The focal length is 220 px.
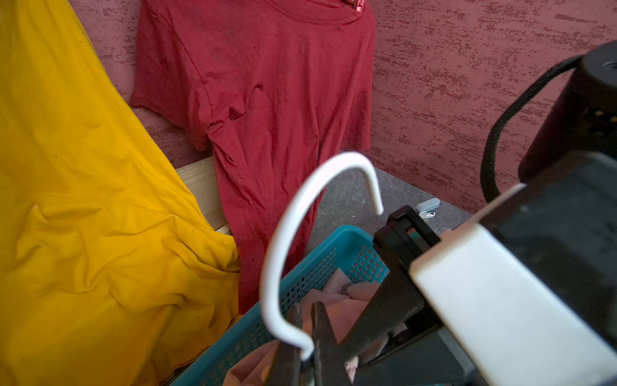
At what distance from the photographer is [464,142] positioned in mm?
621

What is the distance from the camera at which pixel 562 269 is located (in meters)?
0.042

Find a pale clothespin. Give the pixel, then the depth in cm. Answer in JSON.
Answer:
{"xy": [427, 207], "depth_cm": 59.2}

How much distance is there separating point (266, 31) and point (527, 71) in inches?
23.08

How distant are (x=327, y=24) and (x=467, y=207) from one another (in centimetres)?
64.1

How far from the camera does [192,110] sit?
411 millimetres

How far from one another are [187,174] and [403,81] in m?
0.663

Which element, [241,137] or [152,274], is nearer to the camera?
[152,274]

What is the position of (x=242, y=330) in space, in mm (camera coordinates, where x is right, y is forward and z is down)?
(-74, 253, 152)

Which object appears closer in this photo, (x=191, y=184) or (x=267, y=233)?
(x=267, y=233)

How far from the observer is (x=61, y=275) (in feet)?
0.915

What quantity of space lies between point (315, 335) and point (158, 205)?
405 mm

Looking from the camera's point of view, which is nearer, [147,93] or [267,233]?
[267,233]

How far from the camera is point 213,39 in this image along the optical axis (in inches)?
15.29

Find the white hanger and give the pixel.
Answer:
(294,214)

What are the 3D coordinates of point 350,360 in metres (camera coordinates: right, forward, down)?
(0.022, 0.111, 0.081)

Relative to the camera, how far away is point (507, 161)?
1.899ft

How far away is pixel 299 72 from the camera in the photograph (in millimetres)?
449

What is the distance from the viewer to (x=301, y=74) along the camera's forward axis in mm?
451
